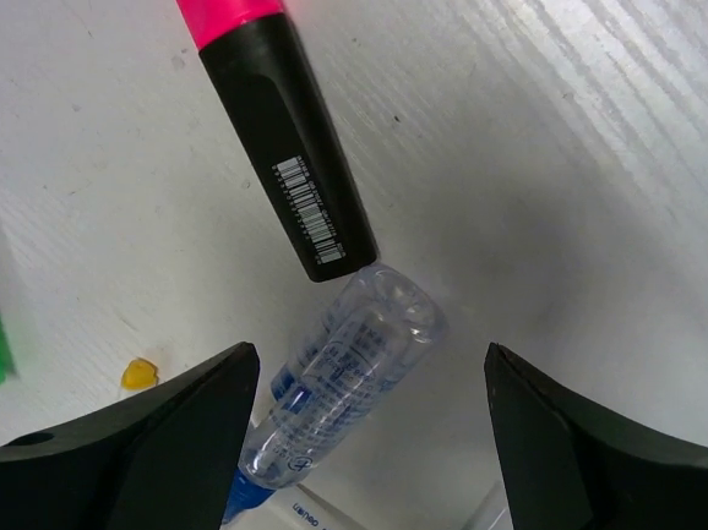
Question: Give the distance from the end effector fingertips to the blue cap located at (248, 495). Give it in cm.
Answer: 8.1 cm

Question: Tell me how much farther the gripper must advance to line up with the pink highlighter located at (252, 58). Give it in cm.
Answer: 4.7 cm

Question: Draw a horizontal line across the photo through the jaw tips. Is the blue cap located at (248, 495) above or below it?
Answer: below

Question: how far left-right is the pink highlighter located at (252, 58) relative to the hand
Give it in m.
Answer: left: 0.030 m

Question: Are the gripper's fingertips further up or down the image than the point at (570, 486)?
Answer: up

